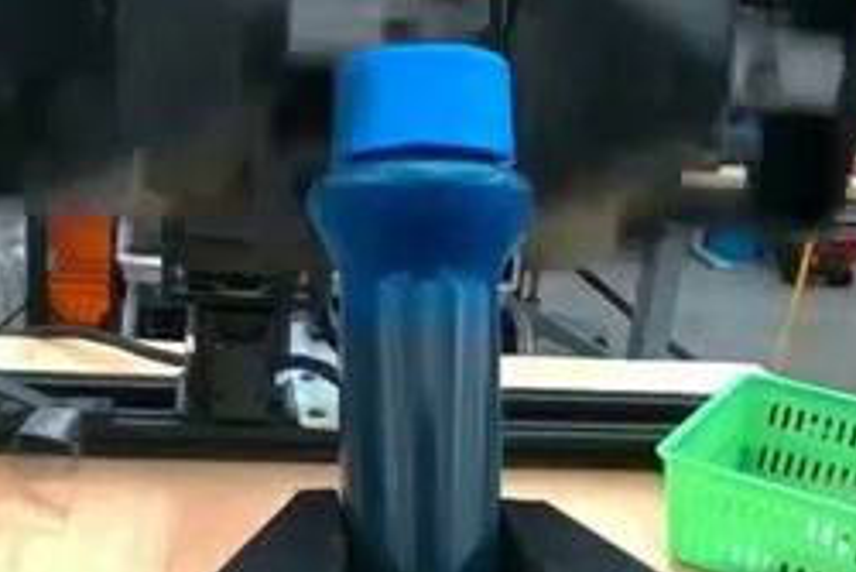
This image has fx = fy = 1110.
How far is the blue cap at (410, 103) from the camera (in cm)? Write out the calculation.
Actual size: about 1.7 cm
Opposite edges: (336, 100), (510, 108)
Size in pixels = sqrt((510 - 336)^2 + (108 - 100)^2) = 174 px
Depth = focal length * actual size / size in pixels = 1110 * 1.7 / 174 = 10.8 cm
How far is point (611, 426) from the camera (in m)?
0.633
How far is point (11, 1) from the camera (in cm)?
15.8
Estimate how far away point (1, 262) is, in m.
2.762
